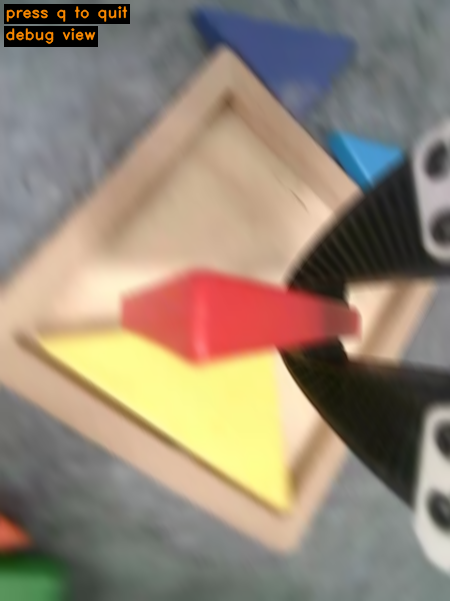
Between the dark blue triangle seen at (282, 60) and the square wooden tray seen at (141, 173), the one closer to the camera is the square wooden tray.
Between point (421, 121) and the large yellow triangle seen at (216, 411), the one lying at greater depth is point (421, 121).
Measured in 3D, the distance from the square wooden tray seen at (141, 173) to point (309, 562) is 155 mm.
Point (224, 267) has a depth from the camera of 151 mm.
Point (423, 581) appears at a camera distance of 186 mm.
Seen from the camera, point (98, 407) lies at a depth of 130 mm.
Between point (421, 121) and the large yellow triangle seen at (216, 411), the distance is 154 mm.
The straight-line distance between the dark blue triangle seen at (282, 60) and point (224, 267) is 80 mm.
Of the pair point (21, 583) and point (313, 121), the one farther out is point (313, 121).
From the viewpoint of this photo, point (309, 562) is 164 mm away.
